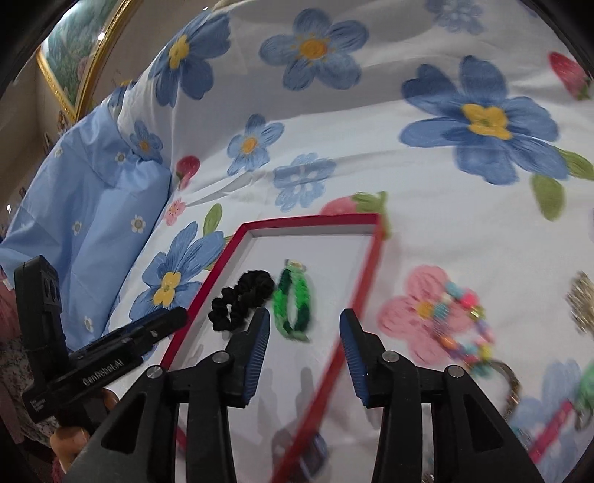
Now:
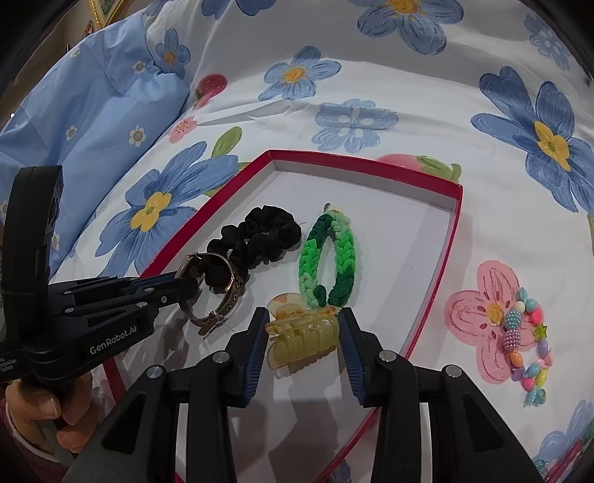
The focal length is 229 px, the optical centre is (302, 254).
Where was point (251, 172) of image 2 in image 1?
[235, 244]
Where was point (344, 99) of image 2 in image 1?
[292, 158]
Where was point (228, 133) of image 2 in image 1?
[211, 211]
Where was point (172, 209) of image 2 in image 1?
[184, 285]
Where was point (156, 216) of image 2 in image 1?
[173, 292]
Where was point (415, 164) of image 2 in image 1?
[350, 204]
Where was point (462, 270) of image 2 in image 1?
[390, 283]
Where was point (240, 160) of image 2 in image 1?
[225, 235]
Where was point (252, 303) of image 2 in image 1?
hidden
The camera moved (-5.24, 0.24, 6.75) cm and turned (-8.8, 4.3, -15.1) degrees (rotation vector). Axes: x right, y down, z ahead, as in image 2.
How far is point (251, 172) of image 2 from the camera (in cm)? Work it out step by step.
In image 1: (235, 244)
Lens distortion: small
With the camera's turn undone = (235, 244) rotated by (8.8, -4.3, 15.1) degrees = (224, 187)
Parallax in x = 224 − 251 = -27 px
Pixels from centre = 224 − 302 = -78 px
Depth = (focal length × move right − pixels from centre × move ahead) / parallax = (229 × (-5.24) − (-78) × 6.75) / (-27) = (-1199.96 − (-526.5)) / (-27) = -673.46 / (-27) = 24.9 cm
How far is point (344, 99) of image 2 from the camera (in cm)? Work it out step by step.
In image 1: (292, 158)
Lens distortion: too large to triangulate
Estimated depth ≈ 26.2 cm
